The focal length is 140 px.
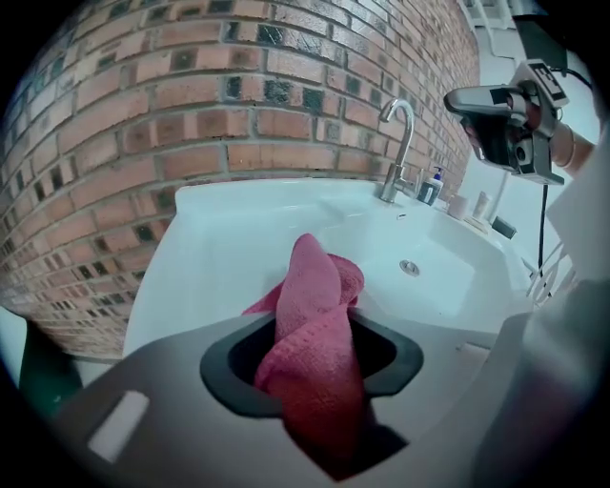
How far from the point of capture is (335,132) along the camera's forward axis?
0.279 metres

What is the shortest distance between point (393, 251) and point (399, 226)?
7.6cm

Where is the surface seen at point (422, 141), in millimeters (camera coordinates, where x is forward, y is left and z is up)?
(408, -460, 398)

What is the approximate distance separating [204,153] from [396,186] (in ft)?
1.502

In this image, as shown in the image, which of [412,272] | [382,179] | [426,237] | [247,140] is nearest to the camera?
[247,140]

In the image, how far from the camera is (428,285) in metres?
0.310

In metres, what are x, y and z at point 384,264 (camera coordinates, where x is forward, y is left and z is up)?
(0.355, -0.208, -0.061)

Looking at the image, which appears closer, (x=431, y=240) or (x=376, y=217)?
(x=376, y=217)

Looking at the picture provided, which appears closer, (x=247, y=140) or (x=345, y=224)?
(x=247, y=140)

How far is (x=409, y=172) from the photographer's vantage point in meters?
0.472

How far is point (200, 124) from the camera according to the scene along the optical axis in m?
0.167

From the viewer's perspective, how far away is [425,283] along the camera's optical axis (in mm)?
314

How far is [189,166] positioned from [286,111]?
0.204 metres

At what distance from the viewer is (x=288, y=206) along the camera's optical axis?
0.300 metres

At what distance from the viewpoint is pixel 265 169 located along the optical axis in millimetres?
266

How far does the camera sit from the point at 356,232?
1.034 ft

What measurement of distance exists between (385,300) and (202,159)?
1.490 ft

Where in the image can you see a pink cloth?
(312,314)
